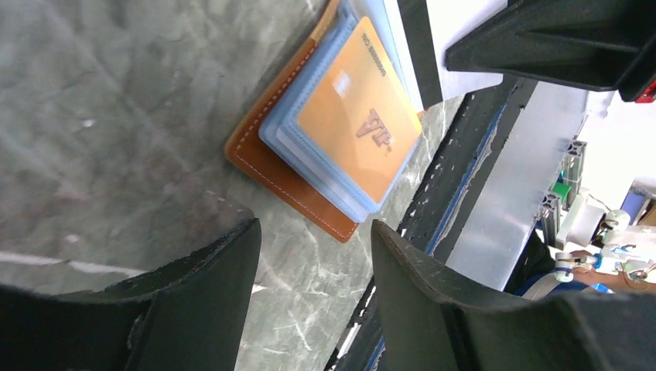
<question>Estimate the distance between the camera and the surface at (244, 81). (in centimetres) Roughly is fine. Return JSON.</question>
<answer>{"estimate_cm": 12}</answer>
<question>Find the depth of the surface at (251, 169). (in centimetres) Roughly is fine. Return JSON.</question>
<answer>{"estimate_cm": 13}</answer>
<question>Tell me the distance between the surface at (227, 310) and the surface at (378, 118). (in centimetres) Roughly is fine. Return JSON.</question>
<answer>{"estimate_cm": 11}</answer>
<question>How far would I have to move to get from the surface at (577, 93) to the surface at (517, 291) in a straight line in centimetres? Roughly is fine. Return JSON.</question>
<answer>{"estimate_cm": 68}</answer>
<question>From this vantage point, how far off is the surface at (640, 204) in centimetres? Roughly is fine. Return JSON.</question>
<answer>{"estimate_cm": 189}</answer>
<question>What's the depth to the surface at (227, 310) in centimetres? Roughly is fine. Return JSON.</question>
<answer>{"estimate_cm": 10}</answer>
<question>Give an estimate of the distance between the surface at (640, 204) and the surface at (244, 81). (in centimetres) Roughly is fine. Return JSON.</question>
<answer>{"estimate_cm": 255}</answer>
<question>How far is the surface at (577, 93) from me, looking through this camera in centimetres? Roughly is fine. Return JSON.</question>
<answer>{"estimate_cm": 55}</answer>
